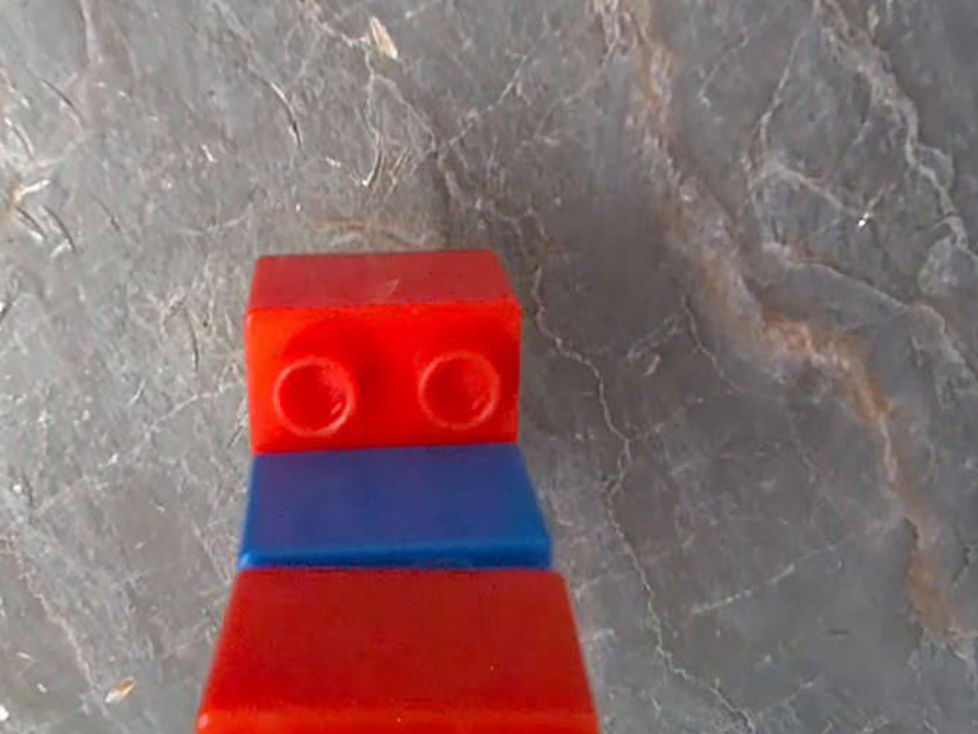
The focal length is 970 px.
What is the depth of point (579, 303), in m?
0.172
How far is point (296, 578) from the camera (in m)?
0.090
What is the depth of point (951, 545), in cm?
19.3
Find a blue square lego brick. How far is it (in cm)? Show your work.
Position in the image: (338, 506)
Endpoints: (247, 506), (539, 506)
Size in the image = 539 − 247 = 292 px
Physical size ≈ 3.0 cm
Depth = focal length × physical size / size in the image = 970 × 3.0 / 292 = 10.0 cm
